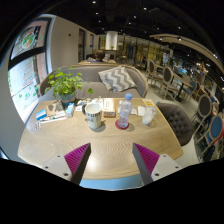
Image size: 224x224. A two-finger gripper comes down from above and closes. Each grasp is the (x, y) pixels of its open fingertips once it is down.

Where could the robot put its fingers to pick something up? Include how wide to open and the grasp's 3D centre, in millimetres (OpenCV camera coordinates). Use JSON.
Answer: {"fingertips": [[123, 96], [133, 103]], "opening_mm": 72, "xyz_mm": [77, -57, 429]}

